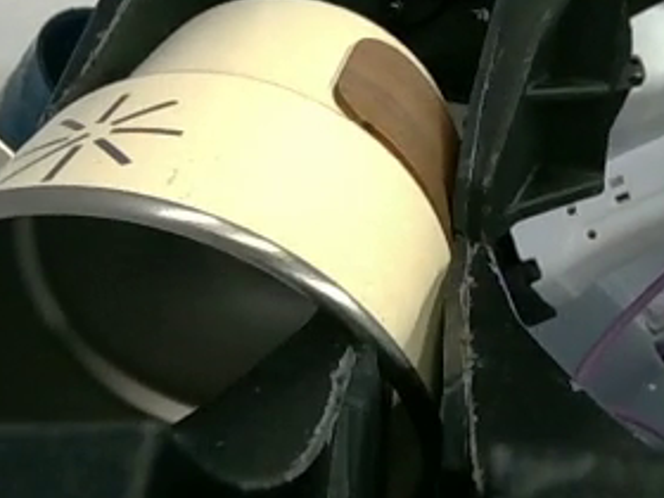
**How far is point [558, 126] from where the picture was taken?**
approx. 20.9 cm

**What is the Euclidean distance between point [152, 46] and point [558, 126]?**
approx. 9.1 cm

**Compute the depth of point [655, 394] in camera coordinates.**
approx. 85.0 cm

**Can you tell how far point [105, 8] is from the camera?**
approx. 18.7 cm

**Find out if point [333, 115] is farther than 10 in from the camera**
no

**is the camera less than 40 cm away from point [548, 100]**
yes

